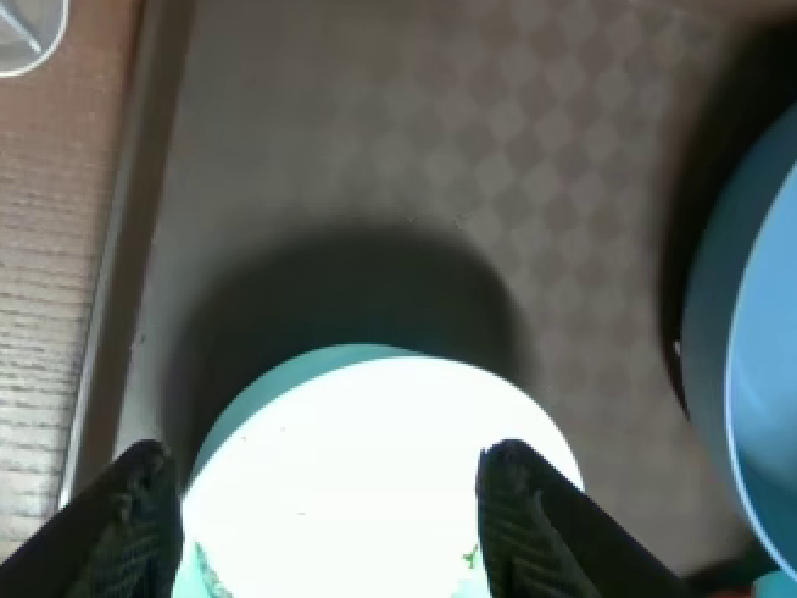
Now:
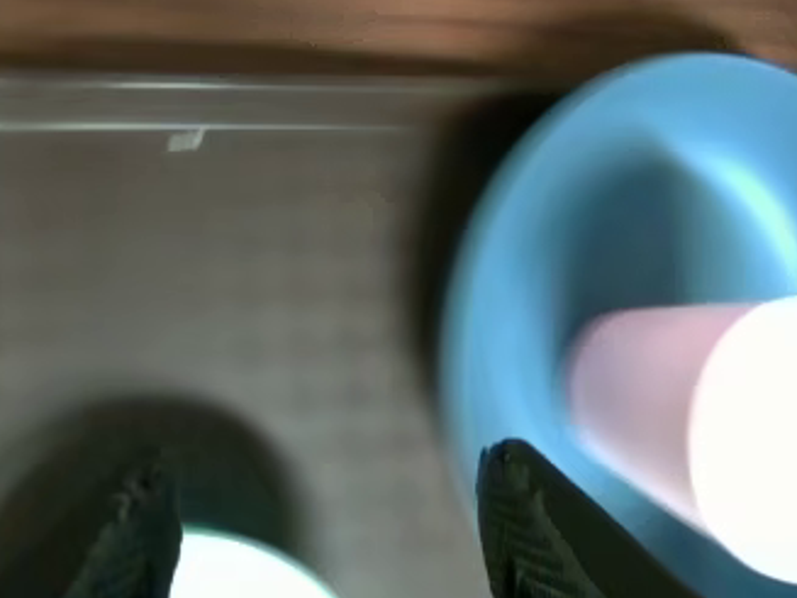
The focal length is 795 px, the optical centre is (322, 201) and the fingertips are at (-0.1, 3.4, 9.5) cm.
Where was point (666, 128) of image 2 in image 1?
out of view
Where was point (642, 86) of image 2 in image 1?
out of view
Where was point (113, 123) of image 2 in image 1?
out of view
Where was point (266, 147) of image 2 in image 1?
[585, 6]
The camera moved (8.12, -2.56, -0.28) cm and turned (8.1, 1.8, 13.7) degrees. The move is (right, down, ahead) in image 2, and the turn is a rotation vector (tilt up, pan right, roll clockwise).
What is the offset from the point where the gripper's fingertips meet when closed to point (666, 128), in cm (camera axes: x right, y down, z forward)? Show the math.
Same point in image 1: out of view, so can't triangulate
Depth: about 29.1 cm
Right of the camera = (x - centre x) * depth / focal length = (666 - 322) * 29.1 / 795 = 12.6 cm
Down from the camera = (y - centre y) * depth / focal length = (128 - 201) * 29.1 / 795 = -2.7 cm
Offset = (right, down, depth) - fingertips = (12.6, -2.7, 29.1) - (-0.1, 3.4, 9.5) = (12.7, -6.1, 19.6) cm
Between the fingers? no
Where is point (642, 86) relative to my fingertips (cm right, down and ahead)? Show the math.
Same point in image 1: out of view, so can't triangulate
Depth: about 26.3 cm
Right of the camera = (x - centre x) * depth / focal length = (642 - 322) * 26.3 / 795 = 10.6 cm
Down from the camera = (y - centre y) * depth / focal length = (86 - 201) * 26.3 / 795 = -3.8 cm
Offset = (right, down, depth) - fingertips = (10.6, -3.8, 26.3) - (-0.1, 3.4, 9.5) = (10.7, -7.2, 16.8) cm
Between the fingers? no
